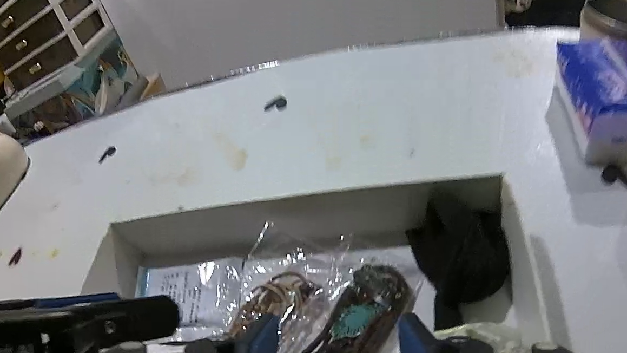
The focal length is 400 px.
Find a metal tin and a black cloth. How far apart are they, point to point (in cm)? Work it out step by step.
Metal tin: at (626, 25), depth ~ 29.4 cm
Black cloth: at (463, 258), depth ~ 23.7 cm
Offset in the image plane ~ 30.6 cm
Depth offset = 29.4 - 23.7 = 5.7 cm
Straight-line distance = sqrt(offset in the image plane**2 + depth offset**2) = sqrt(30.6**2 + 5.7**2) = 31.1 cm
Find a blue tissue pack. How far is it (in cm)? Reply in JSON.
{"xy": [609, 96], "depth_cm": 24.9}
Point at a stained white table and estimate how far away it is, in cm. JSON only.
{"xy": [334, 128], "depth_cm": 38.8}
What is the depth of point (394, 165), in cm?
33.9
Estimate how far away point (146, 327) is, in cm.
13.1
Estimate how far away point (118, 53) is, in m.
1.072
